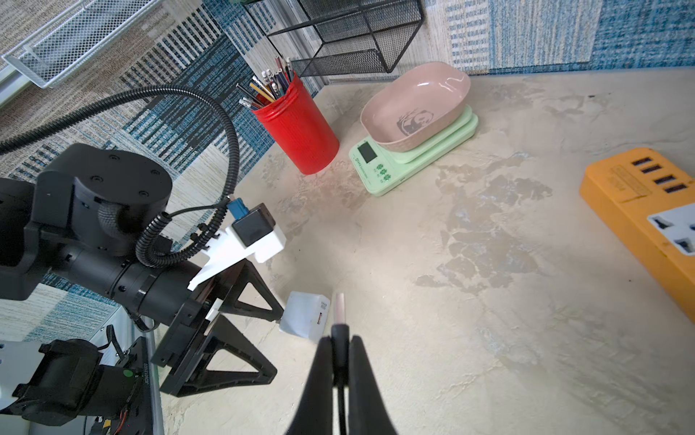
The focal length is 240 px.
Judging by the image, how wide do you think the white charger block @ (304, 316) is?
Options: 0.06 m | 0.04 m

0.06 m

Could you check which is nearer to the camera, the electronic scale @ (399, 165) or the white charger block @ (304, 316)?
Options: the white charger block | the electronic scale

the white charger block

